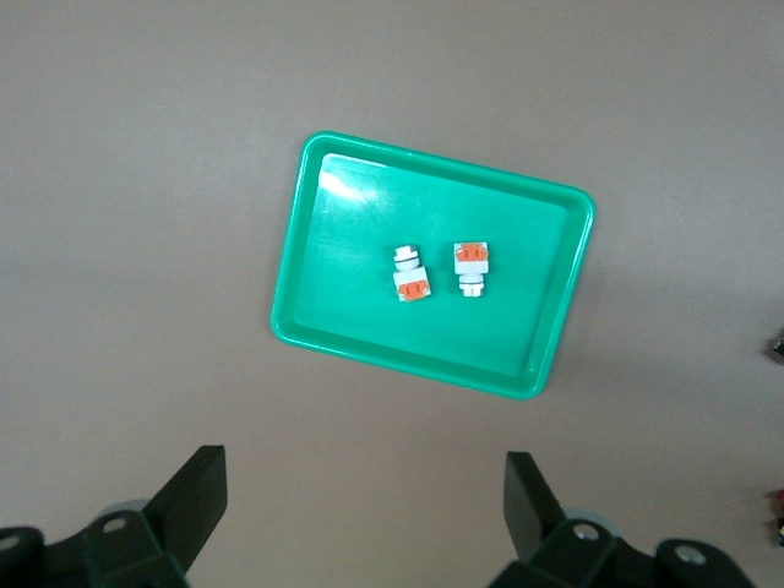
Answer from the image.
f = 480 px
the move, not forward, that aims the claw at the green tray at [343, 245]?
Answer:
5.4 cm left, 9.1 cm up
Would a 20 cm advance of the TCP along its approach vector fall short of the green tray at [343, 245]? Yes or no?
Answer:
yes
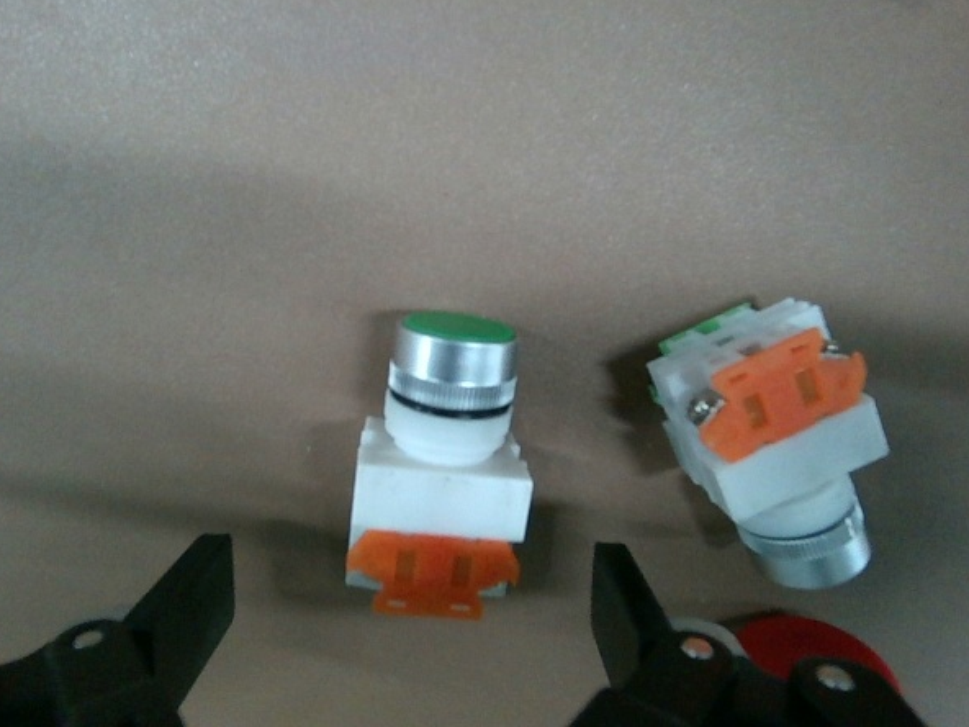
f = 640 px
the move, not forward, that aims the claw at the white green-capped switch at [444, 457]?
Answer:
0.8 cm right, 4.1 cm up
